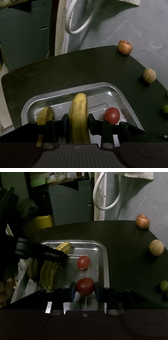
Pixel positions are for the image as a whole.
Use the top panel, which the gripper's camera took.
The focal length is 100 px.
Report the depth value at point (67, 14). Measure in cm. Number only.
31.7
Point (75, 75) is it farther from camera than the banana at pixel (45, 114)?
yep
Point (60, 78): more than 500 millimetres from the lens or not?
nope
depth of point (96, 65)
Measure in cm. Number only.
28.9
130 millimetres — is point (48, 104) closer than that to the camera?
nope
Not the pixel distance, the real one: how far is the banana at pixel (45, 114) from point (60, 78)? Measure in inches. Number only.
4.2
